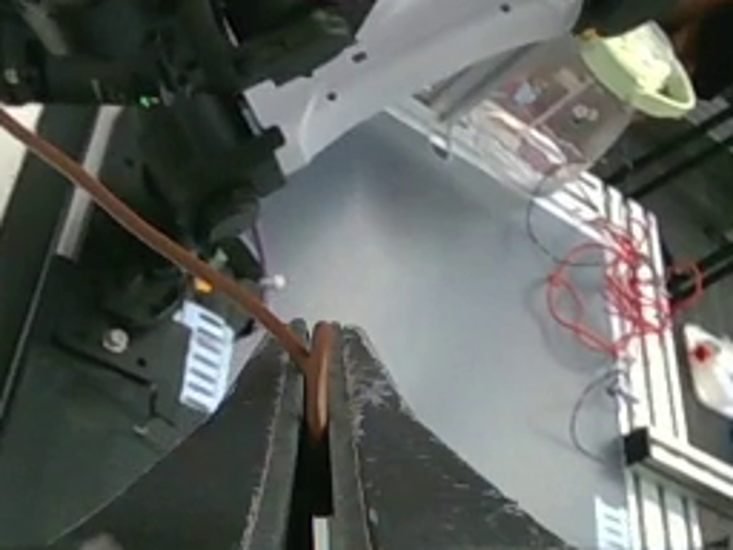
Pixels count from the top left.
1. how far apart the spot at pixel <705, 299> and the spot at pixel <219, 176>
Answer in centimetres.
263.1 centimetres
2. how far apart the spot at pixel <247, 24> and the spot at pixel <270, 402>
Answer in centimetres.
36.5 centimetres
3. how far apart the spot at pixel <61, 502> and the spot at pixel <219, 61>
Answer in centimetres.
27.7 centimetres
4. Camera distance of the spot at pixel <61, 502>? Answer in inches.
23.7 inches
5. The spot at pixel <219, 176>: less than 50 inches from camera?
Yep
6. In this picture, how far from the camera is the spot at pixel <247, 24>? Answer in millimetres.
454 millimetres
